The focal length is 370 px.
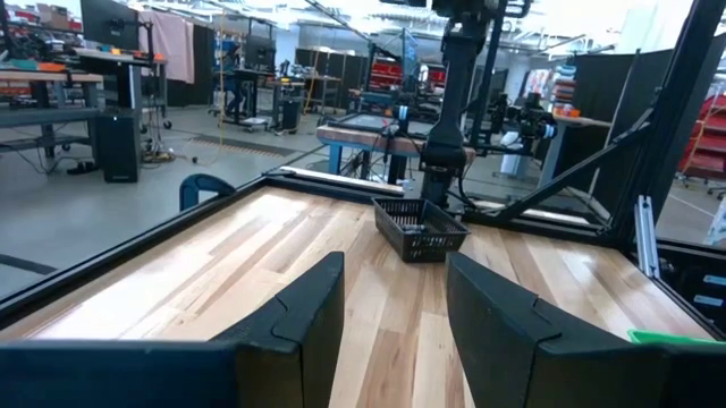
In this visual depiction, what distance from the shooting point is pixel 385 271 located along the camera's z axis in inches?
20.29

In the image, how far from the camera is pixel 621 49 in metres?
4.111

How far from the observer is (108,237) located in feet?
7.515

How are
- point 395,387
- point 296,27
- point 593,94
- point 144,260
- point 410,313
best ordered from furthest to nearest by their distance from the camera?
point 296,27 → point 593,94 → point 144,260 → point 410,313 → point 395,387

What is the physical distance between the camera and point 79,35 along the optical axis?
3582 mm

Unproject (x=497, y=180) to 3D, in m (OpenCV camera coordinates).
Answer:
(1.510, -0.302, 4.194)

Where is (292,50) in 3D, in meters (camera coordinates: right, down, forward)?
(-1.065, -2.285, 5.332)

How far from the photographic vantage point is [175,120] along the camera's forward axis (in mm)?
5738

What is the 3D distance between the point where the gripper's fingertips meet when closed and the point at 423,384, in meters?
0.260

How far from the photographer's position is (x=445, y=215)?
0.622m

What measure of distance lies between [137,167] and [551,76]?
14.161 ft

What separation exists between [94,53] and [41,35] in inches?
15.17

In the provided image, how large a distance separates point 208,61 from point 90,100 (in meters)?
2.796

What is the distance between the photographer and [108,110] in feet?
10.517

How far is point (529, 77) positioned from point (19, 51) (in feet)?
15.791

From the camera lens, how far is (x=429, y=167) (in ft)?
2.328

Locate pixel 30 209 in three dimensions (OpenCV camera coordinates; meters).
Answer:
(-2.335, 0.014, 2.531)

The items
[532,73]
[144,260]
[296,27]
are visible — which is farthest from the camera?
[296,27]

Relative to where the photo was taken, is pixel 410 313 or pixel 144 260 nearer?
pixel 410 313

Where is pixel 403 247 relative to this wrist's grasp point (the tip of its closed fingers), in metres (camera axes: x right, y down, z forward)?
(0.046, 0.041, 0.433)

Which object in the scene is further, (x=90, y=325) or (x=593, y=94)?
(x=593, y=94)

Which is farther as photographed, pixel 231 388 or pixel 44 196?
pixel 44 196

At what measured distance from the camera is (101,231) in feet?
7.746

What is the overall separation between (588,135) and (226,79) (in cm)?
484.4

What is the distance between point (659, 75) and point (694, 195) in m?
2.106

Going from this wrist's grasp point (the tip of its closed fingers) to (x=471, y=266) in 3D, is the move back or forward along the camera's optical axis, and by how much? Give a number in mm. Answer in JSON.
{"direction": "back", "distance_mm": 18}

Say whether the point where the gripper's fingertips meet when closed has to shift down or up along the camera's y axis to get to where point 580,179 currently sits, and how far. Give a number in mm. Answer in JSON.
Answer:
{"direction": "up", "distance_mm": 71}
